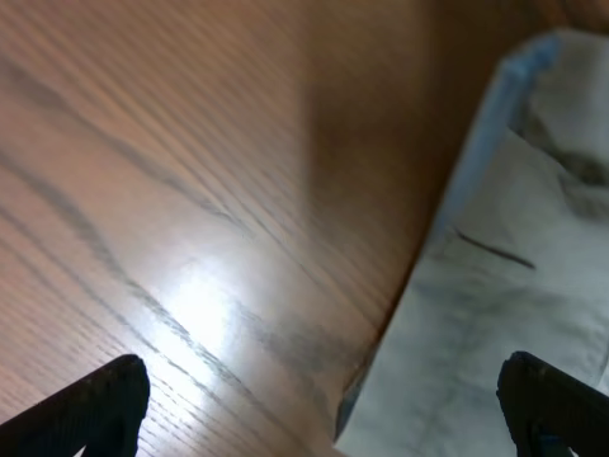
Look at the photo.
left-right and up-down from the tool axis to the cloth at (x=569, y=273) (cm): right 12.4 and down 3.9
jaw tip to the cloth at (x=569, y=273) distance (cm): 16.7
